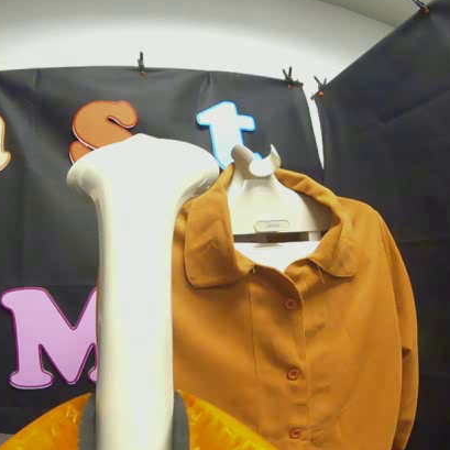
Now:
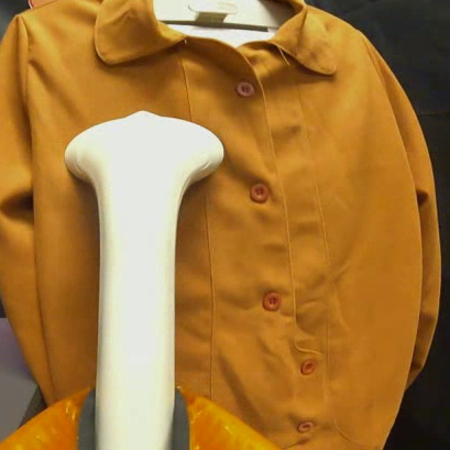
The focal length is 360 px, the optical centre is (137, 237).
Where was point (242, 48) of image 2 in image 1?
[291, 269]
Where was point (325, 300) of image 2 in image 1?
[330, 428]
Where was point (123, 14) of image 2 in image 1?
[205, 238]
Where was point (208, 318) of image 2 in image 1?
hidden
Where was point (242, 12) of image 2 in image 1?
[291, 220]
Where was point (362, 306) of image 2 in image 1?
[356, 431]
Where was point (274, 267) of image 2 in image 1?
[299, 415]
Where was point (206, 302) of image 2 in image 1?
hidden
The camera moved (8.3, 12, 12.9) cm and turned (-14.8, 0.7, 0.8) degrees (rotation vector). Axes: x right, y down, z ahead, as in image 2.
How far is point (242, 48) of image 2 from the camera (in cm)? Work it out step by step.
Same point in image 1: (291, 269)
Lens distortion: too large to triangulate
Depth by eye ~ 26.4 cm
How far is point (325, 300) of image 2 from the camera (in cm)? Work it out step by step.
Same point in image 1: (330, 428)
Lens distortion: too large to triangulate
Depth by eye ~ 27.0 cm
